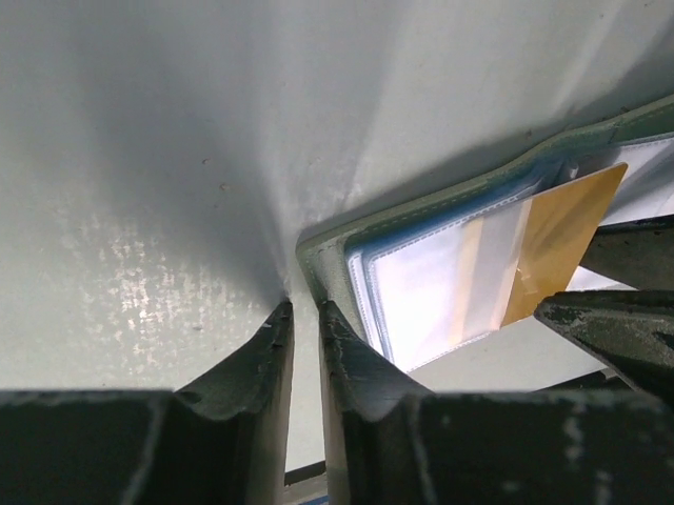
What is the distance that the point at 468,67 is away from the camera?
107mm

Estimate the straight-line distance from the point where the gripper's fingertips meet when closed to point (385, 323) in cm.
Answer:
3.4

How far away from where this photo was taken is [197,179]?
3.90 inches

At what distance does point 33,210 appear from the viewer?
0.088m

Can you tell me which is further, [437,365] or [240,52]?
[437,365]

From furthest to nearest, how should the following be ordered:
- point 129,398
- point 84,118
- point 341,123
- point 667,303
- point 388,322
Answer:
point 388,322 > point 667,303 > point 341,123 > point 84,118 > point 129,398

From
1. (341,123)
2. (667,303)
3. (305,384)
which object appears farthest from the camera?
(305,384)

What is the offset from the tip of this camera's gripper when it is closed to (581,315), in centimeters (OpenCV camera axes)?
(9.2, 0.1, 0.6)

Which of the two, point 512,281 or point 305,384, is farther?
point 305,384

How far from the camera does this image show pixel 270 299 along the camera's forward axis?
14.2 cm

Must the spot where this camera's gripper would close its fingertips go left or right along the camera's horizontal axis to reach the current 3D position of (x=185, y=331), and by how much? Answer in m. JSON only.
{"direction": "left", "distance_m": 0.035}

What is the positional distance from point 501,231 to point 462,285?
0.026 metres

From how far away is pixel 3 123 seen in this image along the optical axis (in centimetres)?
7.5

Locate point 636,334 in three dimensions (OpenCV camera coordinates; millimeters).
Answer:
(91, 25, 143)

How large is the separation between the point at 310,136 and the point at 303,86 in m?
0.012

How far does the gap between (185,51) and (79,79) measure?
0.062 feet

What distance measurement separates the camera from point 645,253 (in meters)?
0.170

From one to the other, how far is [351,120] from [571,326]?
0.365 ft

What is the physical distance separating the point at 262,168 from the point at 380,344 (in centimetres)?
9.5

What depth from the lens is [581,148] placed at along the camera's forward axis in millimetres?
144

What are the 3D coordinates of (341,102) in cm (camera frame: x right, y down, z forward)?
(0.1, -3.3, 10.0)

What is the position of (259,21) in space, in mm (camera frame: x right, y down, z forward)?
(-14, -41, 80)

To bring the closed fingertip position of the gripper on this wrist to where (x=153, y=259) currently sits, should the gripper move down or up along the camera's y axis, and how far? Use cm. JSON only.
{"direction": "up", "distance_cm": 1.8}

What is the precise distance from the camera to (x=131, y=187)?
9.4cm

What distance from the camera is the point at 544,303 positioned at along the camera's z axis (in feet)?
0.543

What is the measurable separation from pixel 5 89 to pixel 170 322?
0.077 metres

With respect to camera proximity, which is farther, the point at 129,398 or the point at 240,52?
the point at 240,52
